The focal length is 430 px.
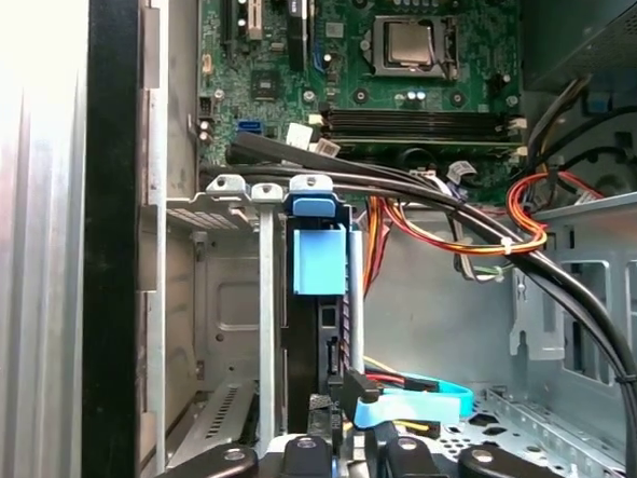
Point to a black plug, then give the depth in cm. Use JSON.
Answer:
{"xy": [358, 388], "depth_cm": 14.7}

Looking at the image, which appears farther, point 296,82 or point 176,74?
point 296,82

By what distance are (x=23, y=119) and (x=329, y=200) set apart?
0.288 meters

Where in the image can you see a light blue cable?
[421, 400]

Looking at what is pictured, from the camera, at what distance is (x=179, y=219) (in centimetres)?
24.0

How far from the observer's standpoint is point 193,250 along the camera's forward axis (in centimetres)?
31.6

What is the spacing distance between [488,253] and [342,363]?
111mm

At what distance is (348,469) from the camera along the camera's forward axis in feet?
0.567

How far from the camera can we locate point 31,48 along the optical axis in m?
0.330

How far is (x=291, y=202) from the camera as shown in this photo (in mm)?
176

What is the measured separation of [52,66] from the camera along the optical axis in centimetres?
33.0

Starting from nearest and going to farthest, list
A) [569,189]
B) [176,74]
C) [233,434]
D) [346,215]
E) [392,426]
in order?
1. [392,426]
2. [346,215]
3. [233,434]
4. [176,74]
5. [569,189]

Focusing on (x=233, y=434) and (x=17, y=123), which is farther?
(x=17, y=123)

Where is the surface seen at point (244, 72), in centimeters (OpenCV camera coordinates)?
(-5.5, -12.3, 31.7)

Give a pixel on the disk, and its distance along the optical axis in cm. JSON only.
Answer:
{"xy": [315, 258], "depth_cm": 17.1}

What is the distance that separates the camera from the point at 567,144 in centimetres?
33.3

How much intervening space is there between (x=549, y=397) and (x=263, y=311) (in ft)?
0.769

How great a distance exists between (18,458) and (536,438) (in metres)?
0.355

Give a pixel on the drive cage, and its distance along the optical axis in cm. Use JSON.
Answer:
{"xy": [229, 306], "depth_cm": 32.0}

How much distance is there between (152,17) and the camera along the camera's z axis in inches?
6.39

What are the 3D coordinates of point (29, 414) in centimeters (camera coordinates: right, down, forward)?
(-21.2, 12.9, 31.0)
